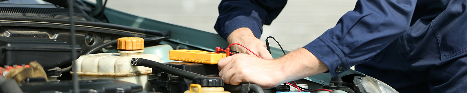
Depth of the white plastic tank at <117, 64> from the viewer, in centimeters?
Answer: 73.1 cm
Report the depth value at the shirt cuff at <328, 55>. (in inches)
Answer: 27.0 in
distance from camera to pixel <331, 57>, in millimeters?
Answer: 685 mm
